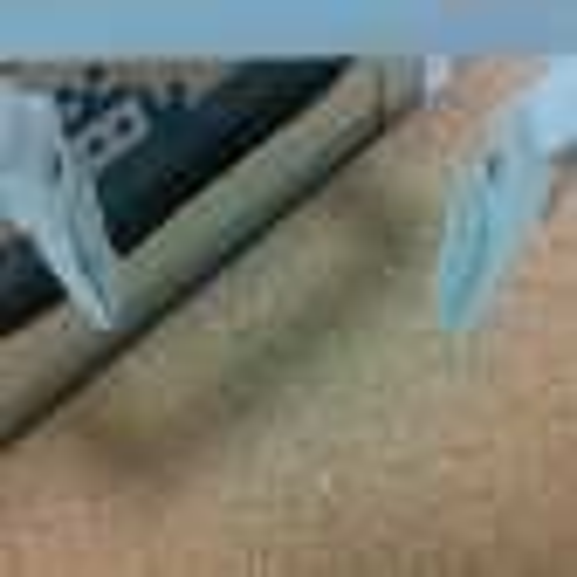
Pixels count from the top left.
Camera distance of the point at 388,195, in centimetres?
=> 44.8 centimetres.
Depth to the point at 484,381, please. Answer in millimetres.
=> 375 millimetres.
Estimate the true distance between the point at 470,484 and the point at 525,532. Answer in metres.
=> 0.031 metres.
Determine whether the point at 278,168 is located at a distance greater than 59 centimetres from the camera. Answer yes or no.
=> No.
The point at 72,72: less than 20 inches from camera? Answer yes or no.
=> Yes.
